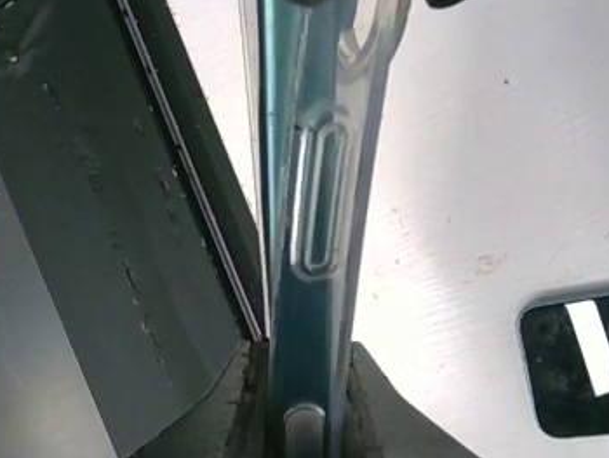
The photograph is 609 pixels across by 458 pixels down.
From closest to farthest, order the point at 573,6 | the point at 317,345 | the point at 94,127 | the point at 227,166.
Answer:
the point at 317,345 → the point at 573,6 → the point at 227,166 → the point at 94,127

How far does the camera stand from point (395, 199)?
1.158 feet

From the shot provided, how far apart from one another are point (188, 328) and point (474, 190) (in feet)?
0.620

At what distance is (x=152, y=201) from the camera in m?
0.411

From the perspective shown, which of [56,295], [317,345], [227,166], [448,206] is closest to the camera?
[317,345]

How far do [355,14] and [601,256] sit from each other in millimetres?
281

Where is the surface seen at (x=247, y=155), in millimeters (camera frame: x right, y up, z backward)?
(-32, 40, -382)

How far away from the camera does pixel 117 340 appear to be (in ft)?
1.425

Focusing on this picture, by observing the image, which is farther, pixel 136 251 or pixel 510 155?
pixel 136 251

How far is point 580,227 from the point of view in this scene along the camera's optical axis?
0.320 metres

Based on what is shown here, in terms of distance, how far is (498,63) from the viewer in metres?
0.325

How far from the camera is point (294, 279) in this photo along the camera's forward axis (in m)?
0.085

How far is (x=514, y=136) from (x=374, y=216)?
80 millimetres

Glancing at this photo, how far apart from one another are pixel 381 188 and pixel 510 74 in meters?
0.084

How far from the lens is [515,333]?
13.26 inches

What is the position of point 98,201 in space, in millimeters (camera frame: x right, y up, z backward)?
(-129, 17, -425)

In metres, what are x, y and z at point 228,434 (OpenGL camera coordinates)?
(-0.010, -0.027, -0.089)

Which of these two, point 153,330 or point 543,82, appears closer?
point 543,82

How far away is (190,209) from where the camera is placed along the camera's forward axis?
40.1cm

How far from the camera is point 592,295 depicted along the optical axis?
0.322 m

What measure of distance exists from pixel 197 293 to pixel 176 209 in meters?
0.051

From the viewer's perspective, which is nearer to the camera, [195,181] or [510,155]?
[510,155]
